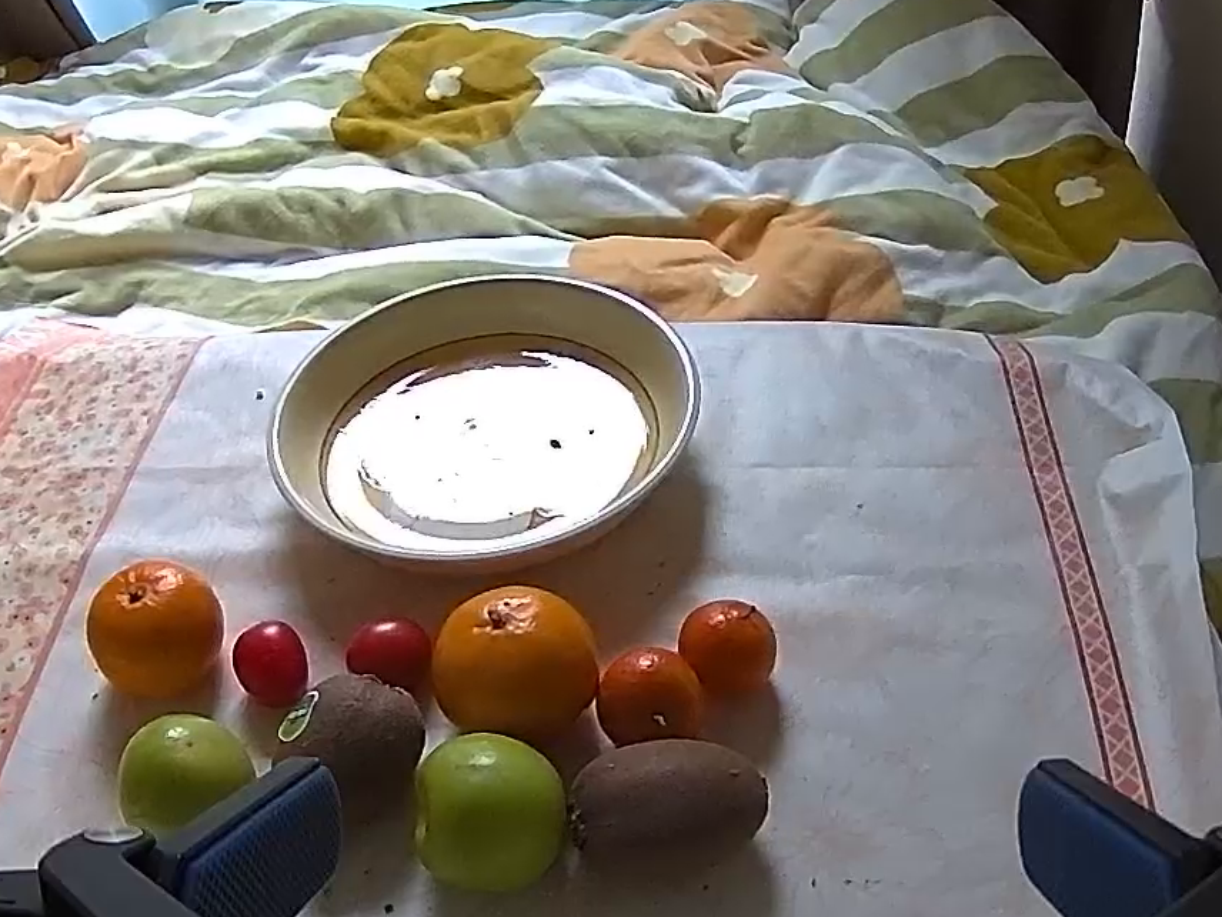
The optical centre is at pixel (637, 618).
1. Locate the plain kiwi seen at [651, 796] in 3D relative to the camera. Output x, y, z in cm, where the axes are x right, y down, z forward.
(-0.5, 9.2, 34.3)
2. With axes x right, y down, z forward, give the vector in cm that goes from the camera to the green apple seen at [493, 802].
(-5.6, 9.1, 33.1)
